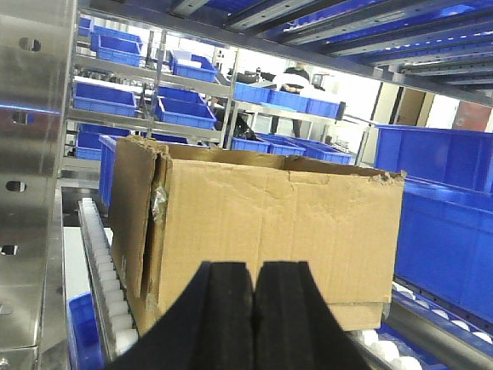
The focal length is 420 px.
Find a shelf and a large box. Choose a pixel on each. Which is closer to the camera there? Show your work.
Shelf: at (473, 316), depth: about 67.4 cm
Large box: at (273, 214), depth: about 47.0 cm
Depths: 47.0 < 67.4
Closer to the camera: large box
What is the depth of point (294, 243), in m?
0.49
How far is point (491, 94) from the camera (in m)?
1.17
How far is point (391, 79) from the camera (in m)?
1.07
